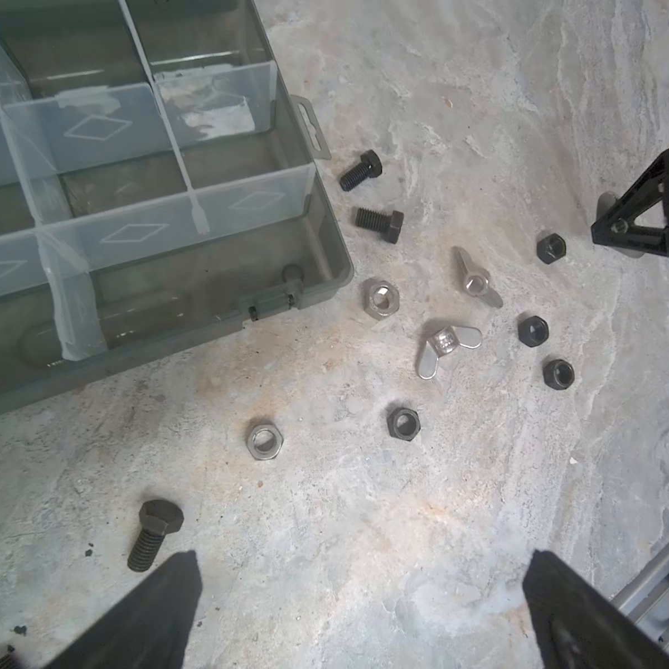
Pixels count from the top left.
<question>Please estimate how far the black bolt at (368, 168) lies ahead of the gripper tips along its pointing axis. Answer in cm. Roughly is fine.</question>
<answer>The forward distance from the fingertips along the gripper's axis to the black bolt at (368, 168) is 25 cm.</answer>
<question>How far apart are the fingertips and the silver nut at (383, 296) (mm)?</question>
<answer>The separation between the fingertips and the silver nut at (383, 296) measures 211 mm.</answer>
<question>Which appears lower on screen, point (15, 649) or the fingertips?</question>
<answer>In the shot, point (15, 649) appears lower than the fingertips.</answer>
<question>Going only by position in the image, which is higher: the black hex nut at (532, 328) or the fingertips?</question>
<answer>The black hex nut at (532, 328) is higher in the image.</answer>
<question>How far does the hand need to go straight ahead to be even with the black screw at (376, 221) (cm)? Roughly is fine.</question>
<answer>The forward offset of the black screw at (376, 221) from the gripper's fingertips along the approach axis is 23 cm.</answer>
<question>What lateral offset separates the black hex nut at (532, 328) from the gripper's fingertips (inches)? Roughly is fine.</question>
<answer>Lining my fingers up with the black hex nut at (532, 328) takes a sideways move of 6 in right.</answer>
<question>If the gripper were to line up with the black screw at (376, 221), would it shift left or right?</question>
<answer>To grasp the black screw at (376, 221), the jaws have to slide right.</answer>
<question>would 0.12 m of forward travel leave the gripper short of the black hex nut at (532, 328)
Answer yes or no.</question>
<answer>yes</answer>
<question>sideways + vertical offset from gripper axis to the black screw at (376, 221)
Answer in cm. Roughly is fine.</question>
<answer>Aligning the claw with the black screw at (376, 221) in the gripper's own frame takes 1 cm right and 4 cm up.</answer>
